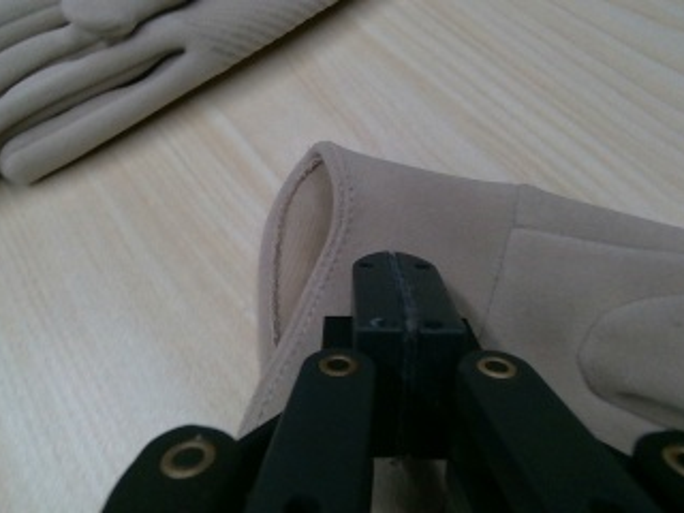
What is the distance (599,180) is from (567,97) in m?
0.032

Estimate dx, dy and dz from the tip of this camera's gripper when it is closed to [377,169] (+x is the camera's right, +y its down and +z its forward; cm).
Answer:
(0.0, -2.8, 0.4)

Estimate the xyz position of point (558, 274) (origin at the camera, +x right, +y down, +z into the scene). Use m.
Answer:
(0.046, 0.004, 0.098)

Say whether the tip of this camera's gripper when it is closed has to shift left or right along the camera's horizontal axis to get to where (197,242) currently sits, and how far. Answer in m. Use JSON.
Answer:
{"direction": "left", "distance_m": 0.049}

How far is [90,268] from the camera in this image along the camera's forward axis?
0.420 ft

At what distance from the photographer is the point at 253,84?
0.509ft

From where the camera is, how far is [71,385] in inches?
4.47

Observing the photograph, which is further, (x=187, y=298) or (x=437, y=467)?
(x=187, y=298)

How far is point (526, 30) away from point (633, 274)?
10.3 centimetres

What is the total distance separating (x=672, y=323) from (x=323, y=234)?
74 millimetres

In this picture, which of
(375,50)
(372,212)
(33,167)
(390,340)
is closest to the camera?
(390,340)

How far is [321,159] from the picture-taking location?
0.119 metres

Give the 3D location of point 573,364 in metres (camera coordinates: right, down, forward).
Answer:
(0.047, 0.022, 0.094)

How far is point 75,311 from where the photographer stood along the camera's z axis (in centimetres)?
12.2

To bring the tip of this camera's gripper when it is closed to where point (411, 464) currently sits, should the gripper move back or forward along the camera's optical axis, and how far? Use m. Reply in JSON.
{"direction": "back", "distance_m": 0.029}

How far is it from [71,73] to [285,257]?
0.297ft

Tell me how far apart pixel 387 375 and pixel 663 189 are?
0.349 feet

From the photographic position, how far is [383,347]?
0.074 metres

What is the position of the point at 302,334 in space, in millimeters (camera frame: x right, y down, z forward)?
(-8, 16, 94)

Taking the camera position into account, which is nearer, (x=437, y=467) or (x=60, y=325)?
(x=437, y=467)

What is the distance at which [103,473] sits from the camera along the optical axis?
104mm

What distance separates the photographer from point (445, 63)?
0.507ft

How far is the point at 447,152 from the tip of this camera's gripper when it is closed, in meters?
0.051

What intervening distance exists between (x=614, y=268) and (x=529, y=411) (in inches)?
2.10

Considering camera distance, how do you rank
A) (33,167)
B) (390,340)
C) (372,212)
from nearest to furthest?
(390,340) < (372,212) < (33,167)

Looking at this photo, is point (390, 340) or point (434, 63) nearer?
point (390, 340)

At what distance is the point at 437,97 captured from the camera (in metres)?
0.148
